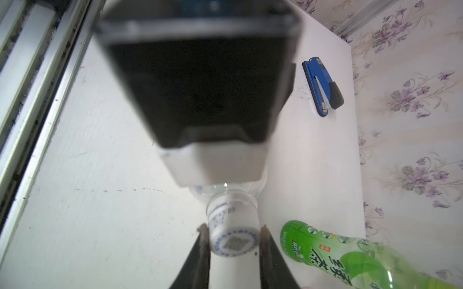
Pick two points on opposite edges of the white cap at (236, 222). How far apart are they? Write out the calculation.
Actual size ≈ 2.9 cm
Opposite edges: (208, 225), (258, 220)
Apparent size = sqrt((258 - 208)^2 + (225 - 220)^2) = 50 px
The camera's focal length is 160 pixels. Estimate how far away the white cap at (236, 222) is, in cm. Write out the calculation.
Distance = focal length * actual size / apparent size = 160 * 2.9 / 50 = 9.3 cm
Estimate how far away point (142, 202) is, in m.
0.24
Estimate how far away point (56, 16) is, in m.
0.24
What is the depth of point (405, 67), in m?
0.48
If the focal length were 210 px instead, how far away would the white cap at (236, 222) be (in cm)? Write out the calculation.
Distance = focal length * actual size / apparent size = 210 * 2.9 / 50 = 12.2 cm
